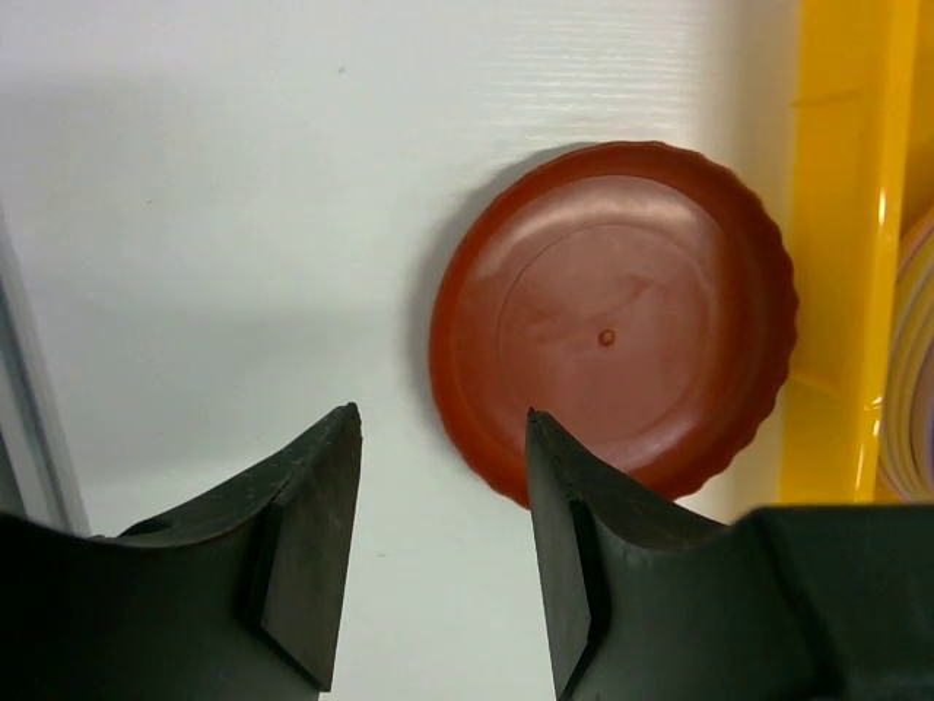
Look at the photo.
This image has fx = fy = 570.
Is the straight-line distance from the robot's fingertips to the small dark red round plate located at (618,298) at most 30 cm?
yes
To avoid a collision with the yellow plastic bin located at (864,152), should the gripper sidestep left or right?
left
To reach the small dark red round plate located at (618,298) in this image, which way should the yellow plastic bin located at (864,152) go vertically?
down
